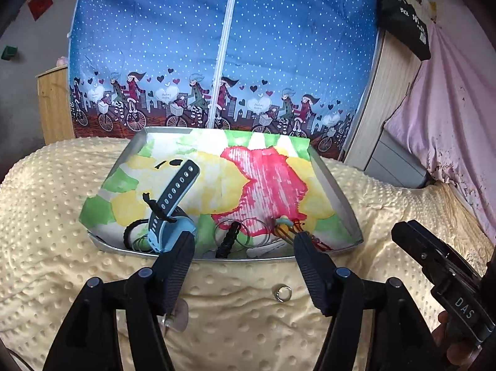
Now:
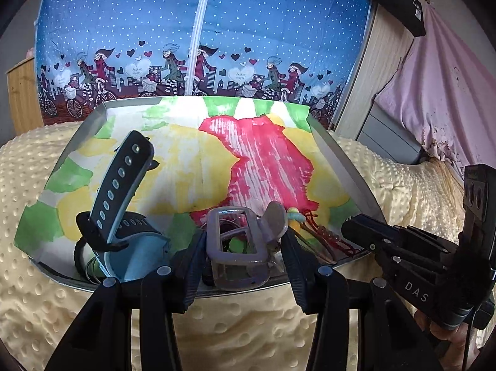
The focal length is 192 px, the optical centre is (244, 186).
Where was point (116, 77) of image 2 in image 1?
[146, 99]
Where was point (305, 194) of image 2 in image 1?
[297, 208]
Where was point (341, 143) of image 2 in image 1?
[337, 170]
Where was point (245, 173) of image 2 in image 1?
[253, 191]
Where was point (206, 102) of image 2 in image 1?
[227, 135]
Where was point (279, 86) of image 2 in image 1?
[293, 116]
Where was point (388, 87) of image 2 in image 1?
[397, 113]
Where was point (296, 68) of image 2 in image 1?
[308, 99]
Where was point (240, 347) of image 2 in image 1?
[235, 307]
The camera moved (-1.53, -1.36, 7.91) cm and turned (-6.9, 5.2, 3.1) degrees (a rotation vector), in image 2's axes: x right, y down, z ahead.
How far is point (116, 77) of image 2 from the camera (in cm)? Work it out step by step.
Same point in image 1: (146, 99)
Lens distortion: too large to triangulate
Depth ≈ 50.1 cm
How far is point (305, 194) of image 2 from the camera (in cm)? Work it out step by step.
Same point in image 1: (297, 208)
Lens distortion: small
Corrected for the turn = (297, 208) rotated by (6.9, -5.2, -3.1) degrees = (279, 182)
Parallax in x = 279 - 305 = -26 px
Pixels from centre = 279 - 244 = 35 px
Depth = (focal length * move right - pixels from centre * move ahead) / parallax = (192 * (-1.53) - 35 * 7.91) / (-26) = (-293.76 - 276.85) / (-26) = -570.61 / (-26) = 21.9 cm
